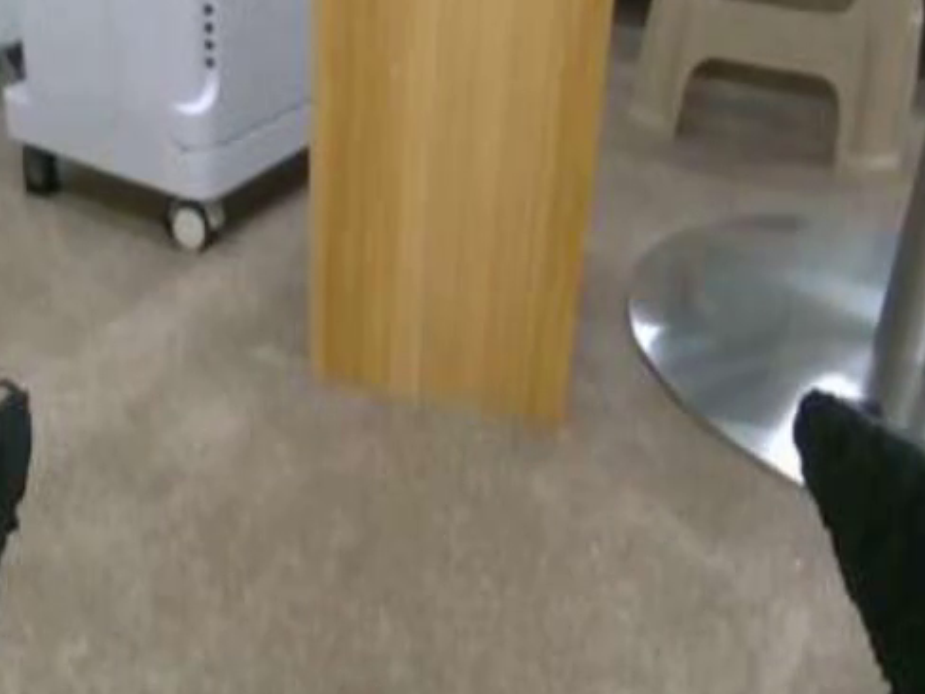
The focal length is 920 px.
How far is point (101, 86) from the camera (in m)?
1.028
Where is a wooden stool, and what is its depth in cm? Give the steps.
Pixel: (465, 69)
Edges: (313, 79), (605, 84)
Span in pixels = sqrt((605 - 313)^2 + (84 - 79)^2) = 292 px
Physical span ≈ 22.8 cm
Depth = focal length * physical span / span in pixels = 920 * 22.8 / 292 = 71.8 cm
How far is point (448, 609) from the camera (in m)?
0.625
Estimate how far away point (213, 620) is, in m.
0.613
